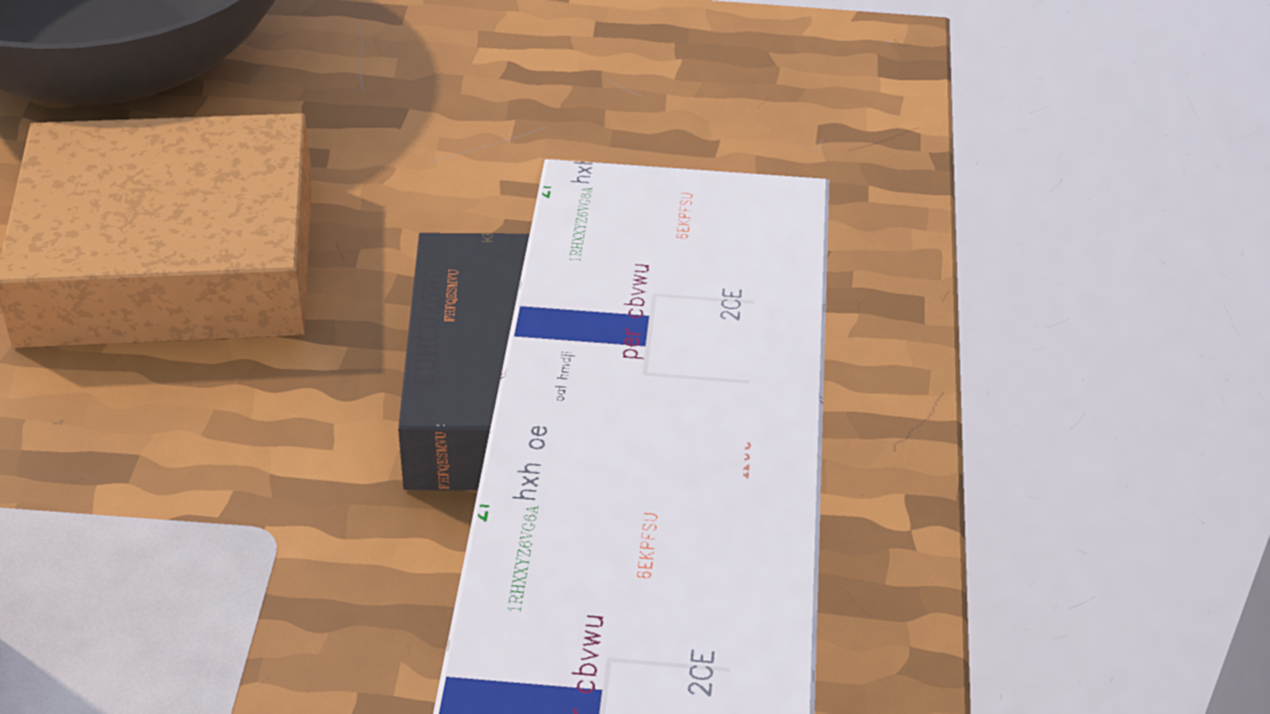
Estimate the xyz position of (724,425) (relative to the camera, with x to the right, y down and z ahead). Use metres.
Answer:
(0.015, 0.012, 0.339)

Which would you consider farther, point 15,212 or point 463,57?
point 463,57

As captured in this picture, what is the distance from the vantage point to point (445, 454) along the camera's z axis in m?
0.578

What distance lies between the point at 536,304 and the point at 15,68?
377 mm

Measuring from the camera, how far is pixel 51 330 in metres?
0.626

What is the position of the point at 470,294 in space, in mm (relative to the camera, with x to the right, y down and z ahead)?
(-51, -20, 613)

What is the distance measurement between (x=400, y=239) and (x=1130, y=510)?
1.142m

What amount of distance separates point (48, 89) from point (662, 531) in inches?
17.21

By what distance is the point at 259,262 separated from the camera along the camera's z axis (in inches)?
24.39

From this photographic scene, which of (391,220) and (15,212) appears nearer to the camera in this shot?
(15,212)

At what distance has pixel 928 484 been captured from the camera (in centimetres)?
59.5

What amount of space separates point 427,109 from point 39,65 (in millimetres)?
139

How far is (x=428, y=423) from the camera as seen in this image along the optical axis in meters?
0.571

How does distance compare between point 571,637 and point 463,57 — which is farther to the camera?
point 463,57

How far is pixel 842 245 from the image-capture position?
2.220 feet

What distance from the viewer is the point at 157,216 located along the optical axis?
635mm

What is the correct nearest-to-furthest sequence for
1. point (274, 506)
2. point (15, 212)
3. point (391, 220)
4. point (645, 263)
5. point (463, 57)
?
1. point (645, 263)
2. point (274, 506)
3. point (15, 212)
4. point (391, 220)
5. point (463, 57)

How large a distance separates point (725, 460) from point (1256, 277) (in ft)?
5.537

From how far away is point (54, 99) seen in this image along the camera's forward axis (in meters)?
0.698

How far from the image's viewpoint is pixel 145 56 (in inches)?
26.60

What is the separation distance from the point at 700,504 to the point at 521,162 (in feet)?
1.300

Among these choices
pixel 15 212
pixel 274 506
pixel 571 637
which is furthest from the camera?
pixel 15 212

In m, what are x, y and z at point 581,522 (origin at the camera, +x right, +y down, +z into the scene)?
(-0.009, 0.027, 0.323)
